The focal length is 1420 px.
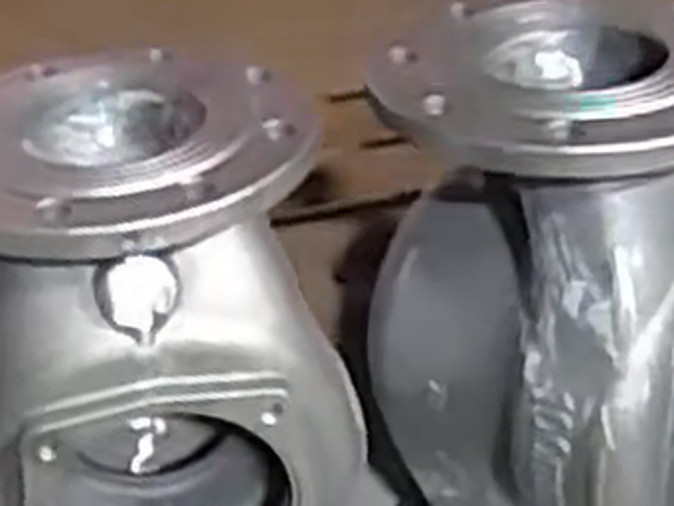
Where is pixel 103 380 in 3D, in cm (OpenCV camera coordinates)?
(-12.0, 6.6, 72.7)

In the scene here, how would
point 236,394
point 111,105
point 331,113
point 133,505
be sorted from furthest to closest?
point 331,113, point 133,505, point 111,105, point 236,394

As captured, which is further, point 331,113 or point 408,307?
point 331,113

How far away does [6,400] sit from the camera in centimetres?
74.6

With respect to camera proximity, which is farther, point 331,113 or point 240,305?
point 331,113

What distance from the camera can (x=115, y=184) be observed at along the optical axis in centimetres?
69.4

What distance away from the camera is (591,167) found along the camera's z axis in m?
0.714

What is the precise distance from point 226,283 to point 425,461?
0.691ft

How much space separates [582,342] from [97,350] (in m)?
0.251

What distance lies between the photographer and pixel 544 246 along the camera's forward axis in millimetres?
747

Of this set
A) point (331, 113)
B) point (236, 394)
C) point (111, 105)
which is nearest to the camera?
point (236, 394)

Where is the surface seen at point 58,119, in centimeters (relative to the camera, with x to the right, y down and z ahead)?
(-15.7, -7.6, 79.6)

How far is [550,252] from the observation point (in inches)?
29.50

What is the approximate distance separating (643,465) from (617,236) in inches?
4.96

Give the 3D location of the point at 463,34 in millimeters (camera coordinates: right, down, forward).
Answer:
(73, -127, 846)

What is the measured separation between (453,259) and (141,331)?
0.187 meters

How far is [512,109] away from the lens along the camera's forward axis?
0.756 m

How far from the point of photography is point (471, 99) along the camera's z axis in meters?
0.772

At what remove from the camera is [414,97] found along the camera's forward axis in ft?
2.478

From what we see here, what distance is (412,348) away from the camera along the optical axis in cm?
83.4

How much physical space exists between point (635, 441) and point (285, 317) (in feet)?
0.645

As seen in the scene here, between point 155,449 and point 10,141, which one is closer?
point 10,141

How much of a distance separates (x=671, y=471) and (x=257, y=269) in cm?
24.7
